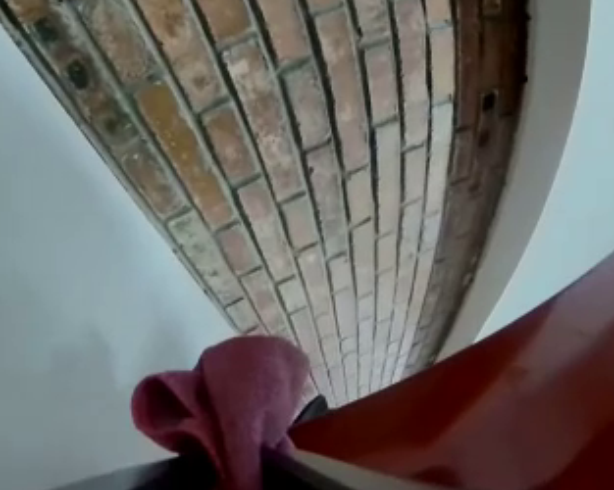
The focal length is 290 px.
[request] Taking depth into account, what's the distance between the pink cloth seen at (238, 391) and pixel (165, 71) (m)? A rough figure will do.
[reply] 0.36 m
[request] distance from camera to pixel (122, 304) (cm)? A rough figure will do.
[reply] 23 cm
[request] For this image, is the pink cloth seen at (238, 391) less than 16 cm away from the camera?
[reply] yes
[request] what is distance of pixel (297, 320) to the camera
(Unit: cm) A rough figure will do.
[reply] 73 cm
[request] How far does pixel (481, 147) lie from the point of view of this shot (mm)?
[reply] 589 mm
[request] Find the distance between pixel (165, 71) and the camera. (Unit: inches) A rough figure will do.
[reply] 12 in
